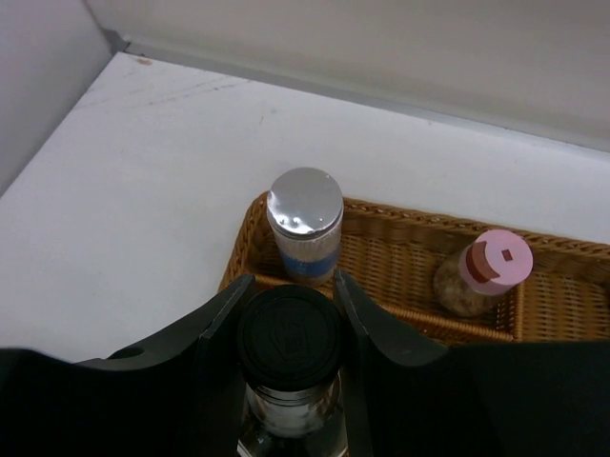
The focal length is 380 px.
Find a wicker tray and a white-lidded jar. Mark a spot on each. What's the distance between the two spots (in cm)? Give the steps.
Wicker tray: at (395, 248), depth ≈ 41.7 cm
White-lidded jar: at (303, 197), depth ≈ 28.3 cm
Gap in the image plane ≈ 11.0 cm
Depth gap = 41.7 - 28.3 = 13.4 cm
Total distance = sqrt(gap in the image plane^2 + depth gap^2) = sqrt(11.0^2 + 13.4^2) = 17.3 cm
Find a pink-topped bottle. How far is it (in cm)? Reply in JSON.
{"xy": [475, 276], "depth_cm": 30.1}
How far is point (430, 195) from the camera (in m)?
0.451
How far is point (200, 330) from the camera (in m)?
0.088
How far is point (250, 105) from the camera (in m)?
0.534
